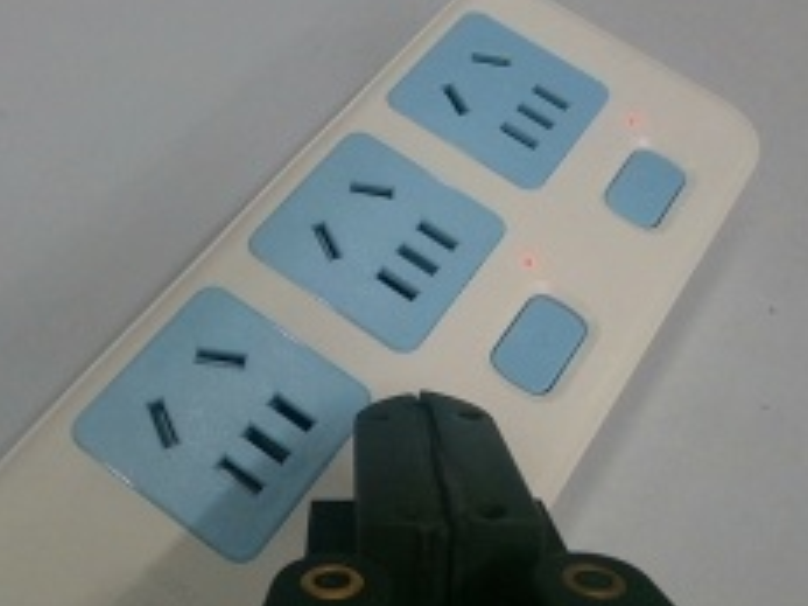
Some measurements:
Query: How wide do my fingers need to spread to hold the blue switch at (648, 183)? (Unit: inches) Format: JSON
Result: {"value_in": 0.4}
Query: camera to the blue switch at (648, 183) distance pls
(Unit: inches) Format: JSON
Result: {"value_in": 5.6}
